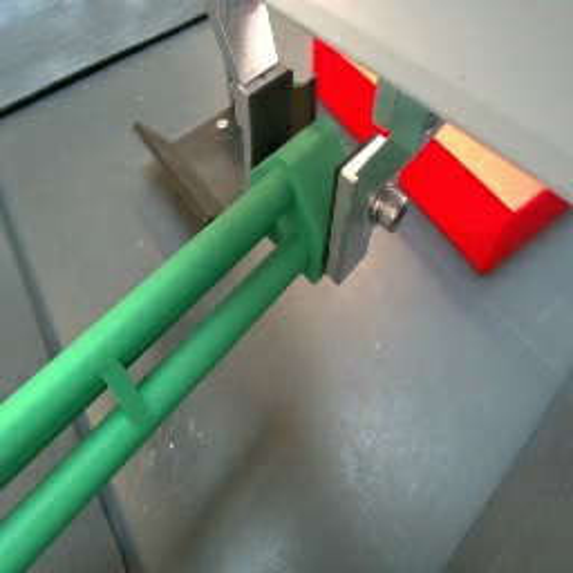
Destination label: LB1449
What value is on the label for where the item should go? LB1449
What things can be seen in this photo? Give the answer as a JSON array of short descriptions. ["pair of parallel rods with an end piece", "metal bracket pieces", "bolt", "angular block with a sloped face", "bent dark plate", "flat floor surface", "pale panel at the top right"]
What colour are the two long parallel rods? The two rods are green.
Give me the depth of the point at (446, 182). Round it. Approx. 10 in.
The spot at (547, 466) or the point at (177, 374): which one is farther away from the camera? The spot at (547, 466).
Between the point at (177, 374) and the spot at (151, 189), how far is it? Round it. Approx. 9 in.
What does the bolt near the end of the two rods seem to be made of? It seems to be made of metal.
